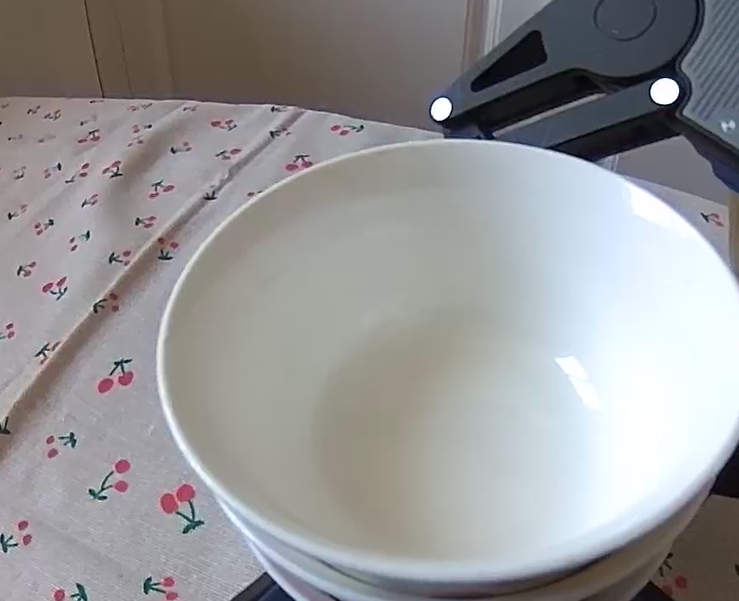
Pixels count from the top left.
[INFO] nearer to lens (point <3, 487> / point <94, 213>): point <3, 487>
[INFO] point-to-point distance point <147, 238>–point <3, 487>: 13 cm
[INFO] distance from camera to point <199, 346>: 12 cm
